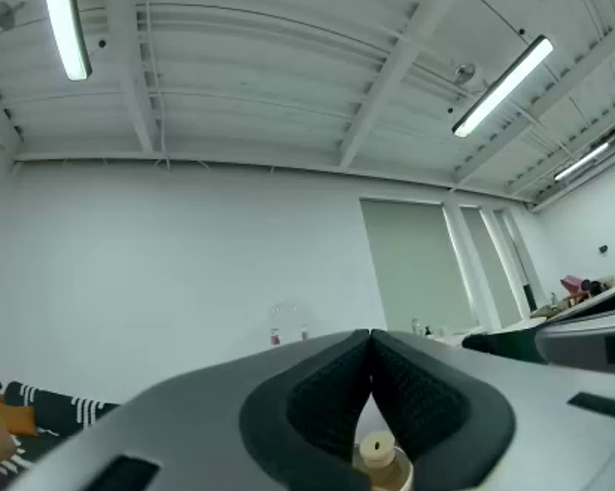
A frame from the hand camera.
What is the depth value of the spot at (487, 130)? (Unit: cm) about 193 centimeters
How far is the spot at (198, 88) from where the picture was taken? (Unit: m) about 1.60 meters
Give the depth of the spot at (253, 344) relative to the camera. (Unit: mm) about 1794 millimeters
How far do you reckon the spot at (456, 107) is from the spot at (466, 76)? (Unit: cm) about 75 centimeters
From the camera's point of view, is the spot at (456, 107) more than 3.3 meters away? no
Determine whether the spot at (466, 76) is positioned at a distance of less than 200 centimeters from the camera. yes
